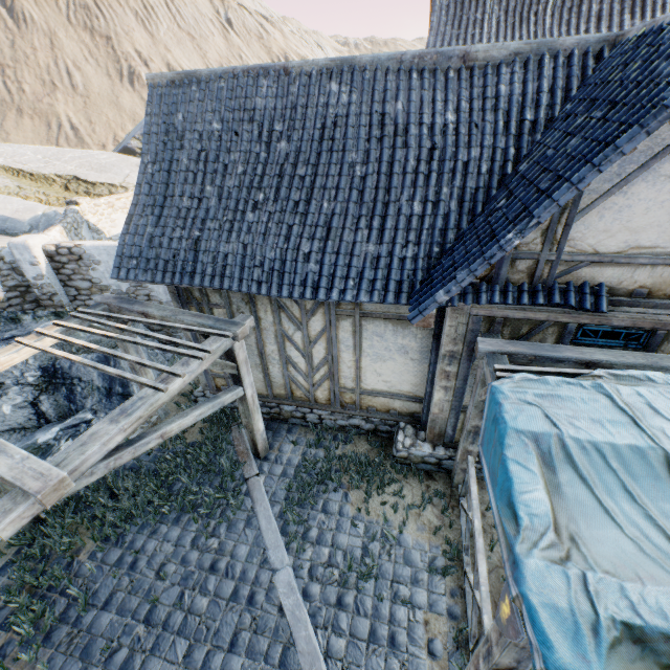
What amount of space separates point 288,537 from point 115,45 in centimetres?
6616

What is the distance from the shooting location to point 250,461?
21.9 feet

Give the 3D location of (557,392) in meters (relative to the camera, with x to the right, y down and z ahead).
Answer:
(2.38, 0.61, 3.59)

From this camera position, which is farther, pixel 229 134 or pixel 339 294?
pixel 229 134

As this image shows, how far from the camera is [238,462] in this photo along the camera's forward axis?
6504 mm

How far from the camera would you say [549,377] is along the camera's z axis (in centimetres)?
378

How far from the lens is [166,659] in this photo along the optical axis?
14.1 ft

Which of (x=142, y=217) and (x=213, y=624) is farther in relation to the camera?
(x=142, y=217)

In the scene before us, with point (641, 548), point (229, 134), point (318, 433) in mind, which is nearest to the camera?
point (641, 548)

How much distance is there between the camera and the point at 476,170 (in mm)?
5004

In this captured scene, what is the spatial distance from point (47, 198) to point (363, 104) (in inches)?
729

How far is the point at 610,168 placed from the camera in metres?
3.71

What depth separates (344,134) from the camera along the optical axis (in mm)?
5461

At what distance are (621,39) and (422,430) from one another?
6612mm

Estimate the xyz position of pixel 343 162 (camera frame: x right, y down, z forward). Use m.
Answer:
(0.14, -2.78, 5.41)

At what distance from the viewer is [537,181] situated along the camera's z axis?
12.7 feet

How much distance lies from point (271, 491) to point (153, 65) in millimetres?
62585

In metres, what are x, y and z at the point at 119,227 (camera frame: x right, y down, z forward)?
(-10.03, -5.00, 15.62)

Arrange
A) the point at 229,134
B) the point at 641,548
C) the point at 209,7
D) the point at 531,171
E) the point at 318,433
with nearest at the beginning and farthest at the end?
the point at 641,548 < the point at 531,171 < the point at 229,134 < the point at 318,433 < the point at 209,7

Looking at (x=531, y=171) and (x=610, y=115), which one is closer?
(x=610, y=115)

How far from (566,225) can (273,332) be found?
15.7ft

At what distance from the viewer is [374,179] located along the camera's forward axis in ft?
17.5

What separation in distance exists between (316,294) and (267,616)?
14.9ft
